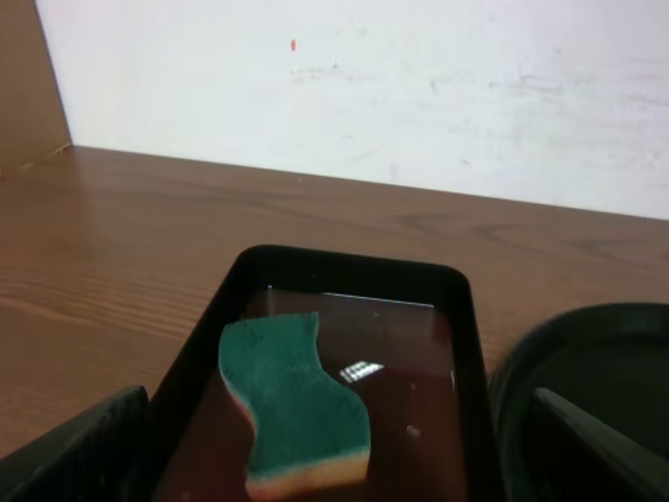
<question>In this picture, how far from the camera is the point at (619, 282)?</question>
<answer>Approx. 44.1 centimetres</answer>
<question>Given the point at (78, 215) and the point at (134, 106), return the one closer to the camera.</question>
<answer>The point at (78, 215)</answer>
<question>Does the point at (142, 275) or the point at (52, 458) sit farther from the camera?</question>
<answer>The point at (142, 275)</answer>
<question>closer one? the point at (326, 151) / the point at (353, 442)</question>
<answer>The point at (353, 442)</answer>
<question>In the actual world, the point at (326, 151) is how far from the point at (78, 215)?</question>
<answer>Approx. 30.4 centimetres</answer>
